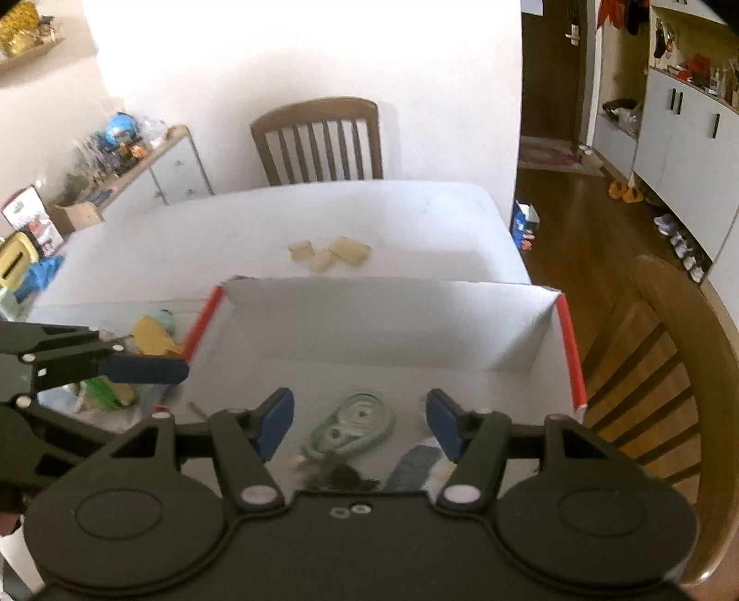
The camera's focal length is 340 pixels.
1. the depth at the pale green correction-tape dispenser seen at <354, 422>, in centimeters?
27.9 centimetres
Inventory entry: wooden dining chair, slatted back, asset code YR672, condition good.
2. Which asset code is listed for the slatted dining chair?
YR672
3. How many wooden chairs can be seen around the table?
Two
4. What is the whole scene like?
It looks like a room in a home, with a white table, wooden chairs and an open box of small items in front of a black gripper. A cluttered low cabinet stands on the left by a pale wall. On the right, a dark wooden floor leads past white cabinets and some shoes to a dark door.
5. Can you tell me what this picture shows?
A black gripper is held over an open white box with red edges, which has a few small items inside and sits at a white table in a home.
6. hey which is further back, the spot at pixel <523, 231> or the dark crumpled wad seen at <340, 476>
The spot at pixel <523, 231>
